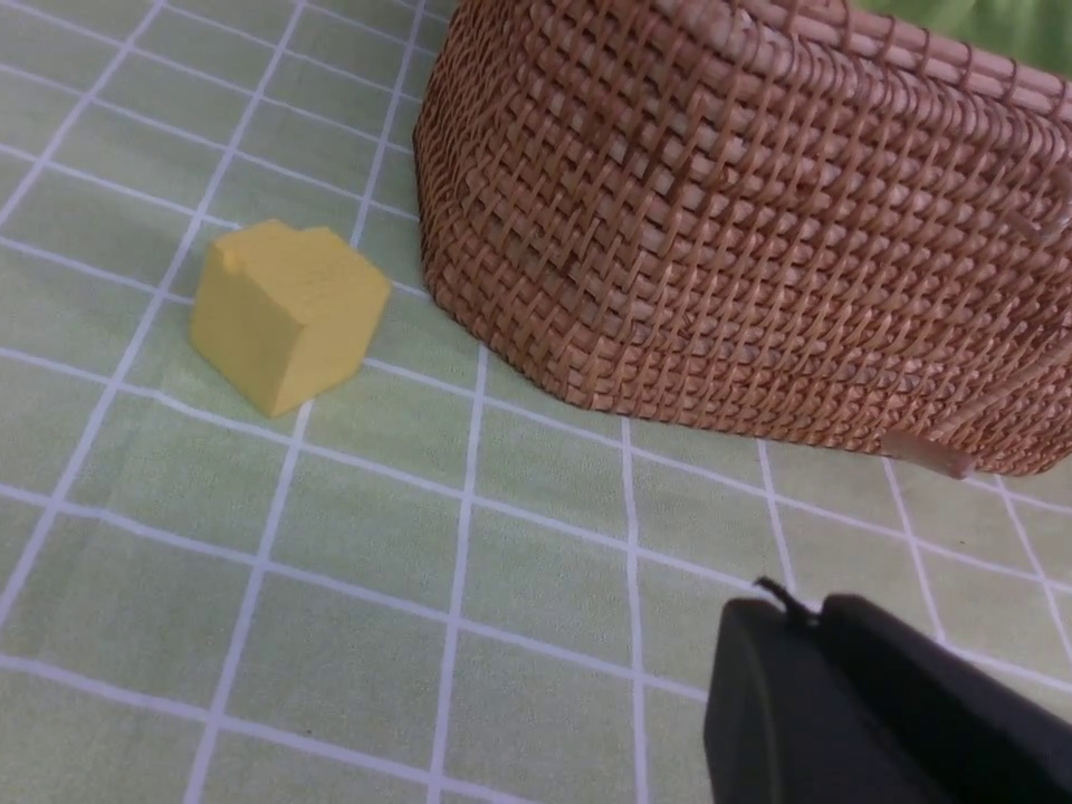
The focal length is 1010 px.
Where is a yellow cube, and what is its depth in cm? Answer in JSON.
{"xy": [288, 315], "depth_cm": 24.5}
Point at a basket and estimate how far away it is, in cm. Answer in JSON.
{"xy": [759, 223], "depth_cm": 26.2}
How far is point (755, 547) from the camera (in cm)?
29.5
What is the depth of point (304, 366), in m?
0.259
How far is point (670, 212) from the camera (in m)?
0.261
